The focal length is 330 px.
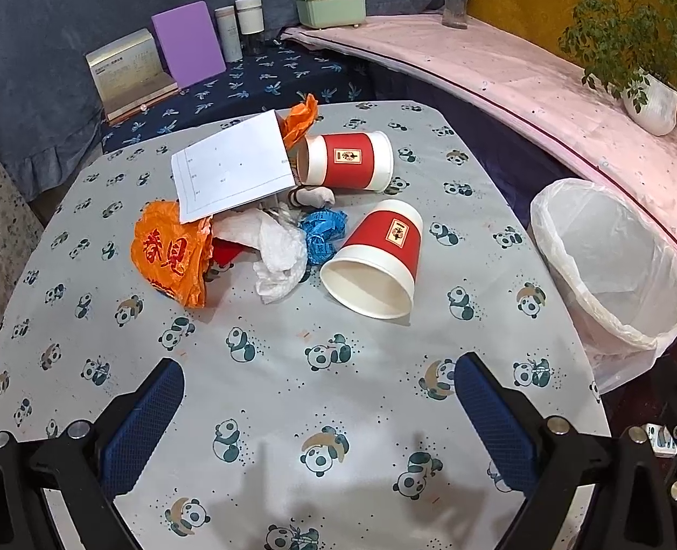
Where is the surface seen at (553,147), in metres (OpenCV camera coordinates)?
(0.336, -0.190, 0.403)

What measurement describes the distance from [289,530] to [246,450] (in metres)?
0.068

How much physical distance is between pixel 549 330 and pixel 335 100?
30.86 inches

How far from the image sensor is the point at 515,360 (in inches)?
9.34

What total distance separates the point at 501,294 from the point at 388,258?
12.2 cm

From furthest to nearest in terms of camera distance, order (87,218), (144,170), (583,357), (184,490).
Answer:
1. (144,170)
2. (87,218)
3. (583,357)
4. (184,490)

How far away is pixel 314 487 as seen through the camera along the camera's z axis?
0.192 meters

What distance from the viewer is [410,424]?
216mm

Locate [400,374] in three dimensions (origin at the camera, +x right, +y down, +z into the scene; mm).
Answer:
(48, 75, 240)

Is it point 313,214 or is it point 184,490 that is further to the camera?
point 313,214

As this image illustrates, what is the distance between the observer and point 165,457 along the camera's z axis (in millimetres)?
199

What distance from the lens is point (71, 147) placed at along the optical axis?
680 millimetres

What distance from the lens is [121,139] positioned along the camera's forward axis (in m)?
0.577

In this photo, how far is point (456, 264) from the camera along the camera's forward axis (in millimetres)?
298

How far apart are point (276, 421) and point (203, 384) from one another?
0.221 feet

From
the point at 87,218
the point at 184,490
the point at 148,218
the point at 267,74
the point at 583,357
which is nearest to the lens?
the point at 184,490

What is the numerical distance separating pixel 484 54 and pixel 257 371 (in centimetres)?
87.4

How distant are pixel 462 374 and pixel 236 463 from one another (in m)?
0.178

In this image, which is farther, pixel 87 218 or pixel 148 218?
pixel 87 218

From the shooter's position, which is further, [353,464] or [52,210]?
[52,210]

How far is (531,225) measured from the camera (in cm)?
32.5

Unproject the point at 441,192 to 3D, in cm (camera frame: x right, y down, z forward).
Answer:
(12.0, -9.4, 36.2)

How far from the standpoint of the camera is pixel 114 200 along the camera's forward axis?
397 millimetres
